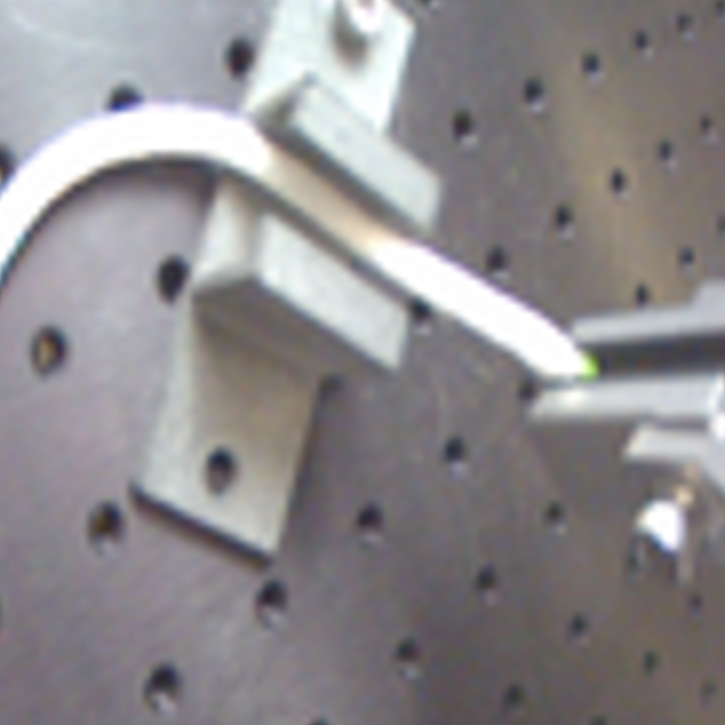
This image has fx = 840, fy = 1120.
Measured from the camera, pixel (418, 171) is 14 centimeters away.
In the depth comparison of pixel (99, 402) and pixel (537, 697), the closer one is pixel (99, 402).
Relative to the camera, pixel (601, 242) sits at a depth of 21 centimeters.
